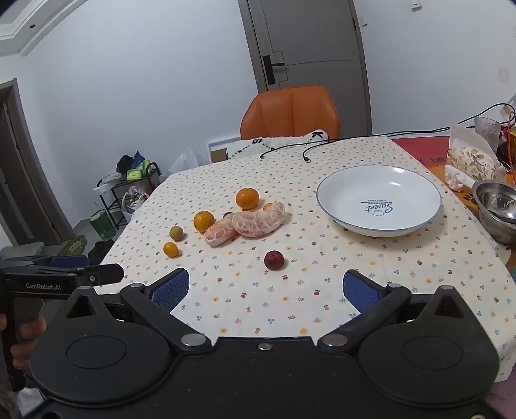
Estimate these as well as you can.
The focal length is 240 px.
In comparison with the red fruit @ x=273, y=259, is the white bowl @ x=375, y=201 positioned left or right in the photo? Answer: right
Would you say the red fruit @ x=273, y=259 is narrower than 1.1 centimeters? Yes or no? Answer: no
